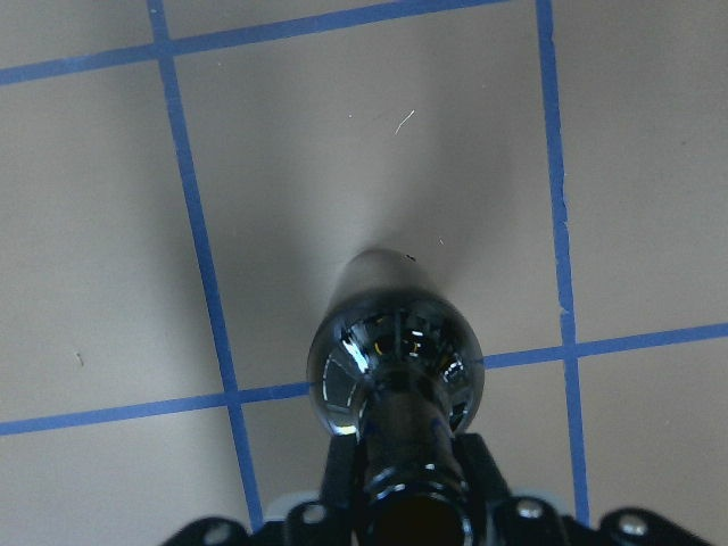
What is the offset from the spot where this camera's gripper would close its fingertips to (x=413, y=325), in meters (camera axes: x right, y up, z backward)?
(0.005, 0.039, -0.040)

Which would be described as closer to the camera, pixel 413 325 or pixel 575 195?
pixel 413 325

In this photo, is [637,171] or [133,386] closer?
[637,171]

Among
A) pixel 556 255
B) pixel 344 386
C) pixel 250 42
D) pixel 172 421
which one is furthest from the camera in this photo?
pixel 172 421

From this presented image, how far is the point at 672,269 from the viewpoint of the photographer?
1.168ft

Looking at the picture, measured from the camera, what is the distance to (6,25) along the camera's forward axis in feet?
1.09

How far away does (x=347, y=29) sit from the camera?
13.03 inches

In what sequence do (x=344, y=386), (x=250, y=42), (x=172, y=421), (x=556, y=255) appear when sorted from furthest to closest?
(x=172, y=421) → (x=556, y=255) → (x=250, y=42) → (x=344, y=386)

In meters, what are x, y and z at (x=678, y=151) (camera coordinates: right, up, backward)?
(0.201, 0.077, -0.342)

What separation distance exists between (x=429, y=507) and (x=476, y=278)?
0.827ft

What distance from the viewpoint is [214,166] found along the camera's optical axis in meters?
0.35

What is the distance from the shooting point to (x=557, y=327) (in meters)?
0.36

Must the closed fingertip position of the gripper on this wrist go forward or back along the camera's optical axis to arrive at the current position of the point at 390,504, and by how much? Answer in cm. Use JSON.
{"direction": "back", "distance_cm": 4.2}

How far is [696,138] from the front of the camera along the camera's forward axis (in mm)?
340

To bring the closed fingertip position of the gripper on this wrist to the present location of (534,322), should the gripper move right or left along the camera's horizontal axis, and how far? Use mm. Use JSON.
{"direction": "right", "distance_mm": 102}

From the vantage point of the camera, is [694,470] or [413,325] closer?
[413,325]

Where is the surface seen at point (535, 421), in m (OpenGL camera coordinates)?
(0.118, -0.109, -0.377)

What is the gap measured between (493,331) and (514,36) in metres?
0.19

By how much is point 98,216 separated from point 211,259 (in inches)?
3.17

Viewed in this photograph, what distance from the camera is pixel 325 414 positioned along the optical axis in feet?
0.66

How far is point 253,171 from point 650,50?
265mm

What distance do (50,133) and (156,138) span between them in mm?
70

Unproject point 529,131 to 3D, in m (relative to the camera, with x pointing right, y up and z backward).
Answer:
(0.103, 0.090, -0.341)

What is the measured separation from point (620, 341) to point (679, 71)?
0.18 meters

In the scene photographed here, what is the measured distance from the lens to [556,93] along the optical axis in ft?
1.10

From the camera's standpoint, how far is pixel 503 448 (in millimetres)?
381

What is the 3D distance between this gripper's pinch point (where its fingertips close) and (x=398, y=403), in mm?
19
